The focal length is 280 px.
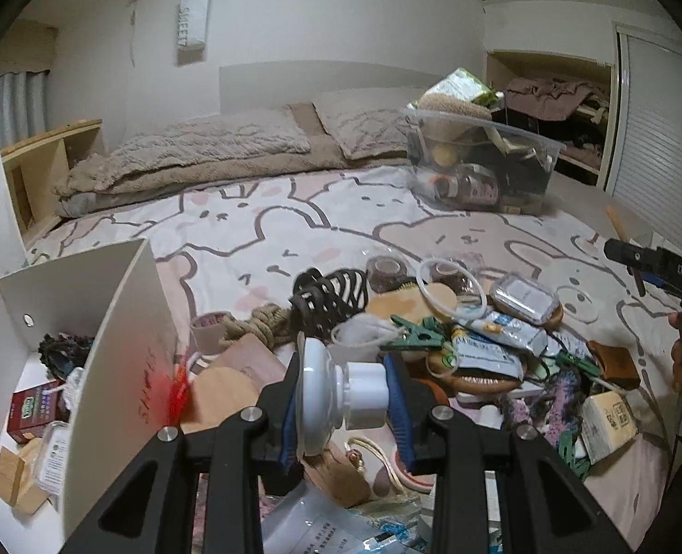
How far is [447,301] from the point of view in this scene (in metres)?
0.246

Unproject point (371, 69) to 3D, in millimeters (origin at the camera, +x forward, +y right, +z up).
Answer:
(1038, 135, 952)

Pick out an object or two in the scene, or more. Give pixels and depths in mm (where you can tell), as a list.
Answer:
- green clothes peg (411,338): 207 mm
- tube (503,329): 221 mm
- white open box (112,336): 121 mm
- clear ring (450,294)
- clear plastic storage bin (480,166)
- white suction-cup hook (333,393): 99 mm

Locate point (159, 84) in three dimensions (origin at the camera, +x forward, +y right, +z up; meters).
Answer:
(0.782, -0.747, 0.804)

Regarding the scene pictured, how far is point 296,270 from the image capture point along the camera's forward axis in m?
0.367

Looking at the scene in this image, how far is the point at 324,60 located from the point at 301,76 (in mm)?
132

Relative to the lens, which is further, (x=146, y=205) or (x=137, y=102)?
(x=137, y=102)

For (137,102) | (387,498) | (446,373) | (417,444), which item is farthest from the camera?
(137,102)

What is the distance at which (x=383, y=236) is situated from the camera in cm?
44.7

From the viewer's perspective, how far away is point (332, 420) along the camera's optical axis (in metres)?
0.097

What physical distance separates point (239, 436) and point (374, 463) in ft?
0.462

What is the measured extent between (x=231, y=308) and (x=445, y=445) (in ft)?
0.941

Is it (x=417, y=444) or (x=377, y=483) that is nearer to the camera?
(x=417, y=444)

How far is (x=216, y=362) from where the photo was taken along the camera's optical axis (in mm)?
202

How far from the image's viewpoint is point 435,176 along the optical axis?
54.8cm

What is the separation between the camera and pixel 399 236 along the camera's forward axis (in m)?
0.451

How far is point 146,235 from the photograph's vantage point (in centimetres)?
45.3

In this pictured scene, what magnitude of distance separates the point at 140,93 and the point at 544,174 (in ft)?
4.726
